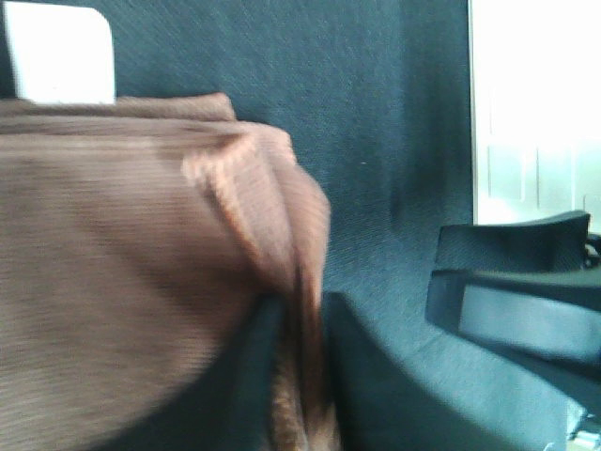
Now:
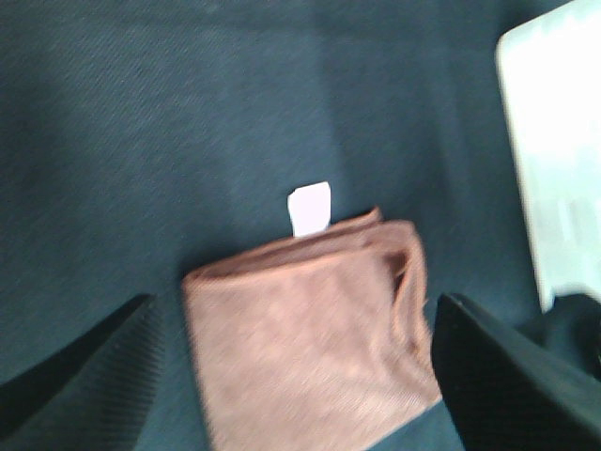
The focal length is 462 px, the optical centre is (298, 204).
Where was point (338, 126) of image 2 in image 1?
out of view
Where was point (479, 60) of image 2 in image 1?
out of view
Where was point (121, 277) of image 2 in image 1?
out of view
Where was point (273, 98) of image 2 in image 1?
out of view
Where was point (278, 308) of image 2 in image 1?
out of view
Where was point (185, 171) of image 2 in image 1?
out of view
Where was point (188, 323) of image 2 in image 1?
out of view
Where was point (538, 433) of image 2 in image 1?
on the gripper
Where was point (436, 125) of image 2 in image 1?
out of view
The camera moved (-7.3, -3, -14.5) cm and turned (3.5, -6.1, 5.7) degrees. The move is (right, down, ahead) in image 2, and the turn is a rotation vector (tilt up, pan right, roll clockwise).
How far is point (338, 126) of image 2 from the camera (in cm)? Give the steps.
Same point in image 1: out of view, so can't triangulate
Depth ≈ 32.4 cm
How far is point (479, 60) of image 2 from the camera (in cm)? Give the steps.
Same point in image 1: out of view, so can't triangulate
Depth ≈ 44.6 cm
